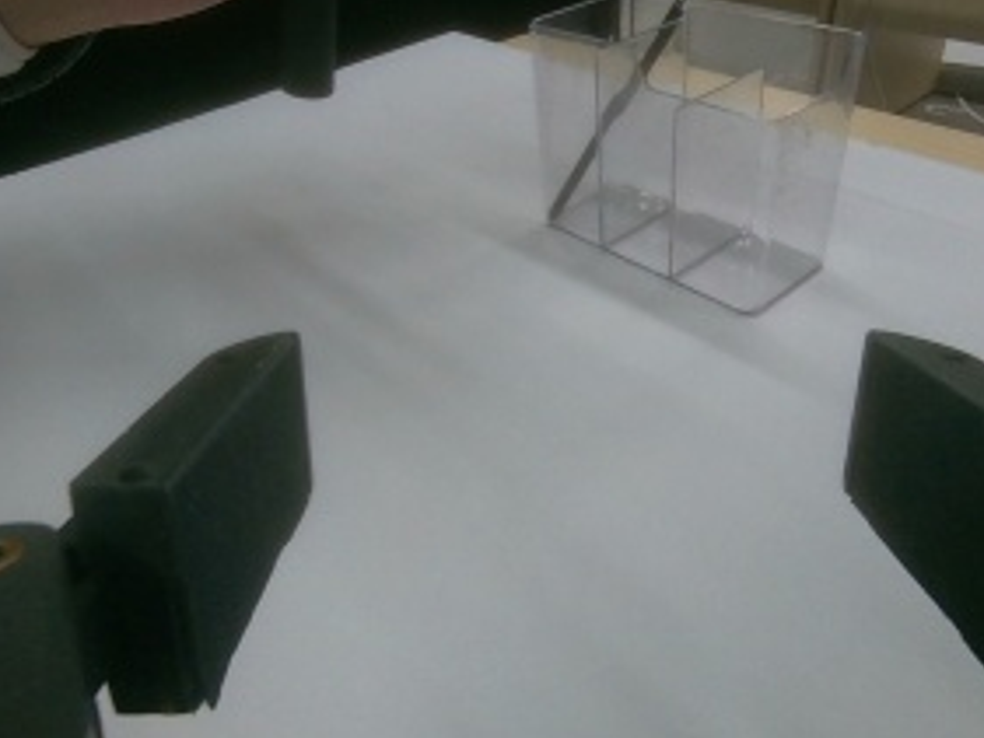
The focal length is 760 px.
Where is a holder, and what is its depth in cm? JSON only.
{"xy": [751, 131], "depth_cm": 27.1}
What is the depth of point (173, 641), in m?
0.067
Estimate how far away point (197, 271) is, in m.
0.385
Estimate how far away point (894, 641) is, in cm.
19.9
